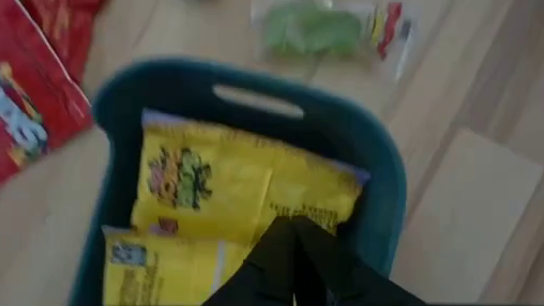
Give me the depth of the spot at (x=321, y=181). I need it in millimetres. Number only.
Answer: 118
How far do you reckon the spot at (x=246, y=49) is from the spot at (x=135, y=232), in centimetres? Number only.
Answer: 10
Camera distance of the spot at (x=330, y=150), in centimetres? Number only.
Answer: 13
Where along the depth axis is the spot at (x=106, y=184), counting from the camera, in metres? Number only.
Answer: 0.12
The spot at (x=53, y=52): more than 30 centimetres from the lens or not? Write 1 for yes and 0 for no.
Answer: 0
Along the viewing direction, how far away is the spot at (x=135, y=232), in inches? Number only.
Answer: 5
